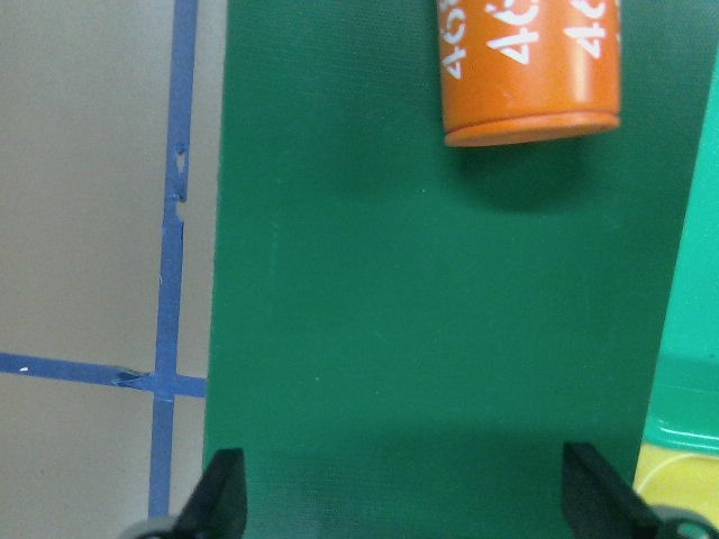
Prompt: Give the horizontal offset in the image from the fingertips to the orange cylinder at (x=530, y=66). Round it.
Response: right by 3cm

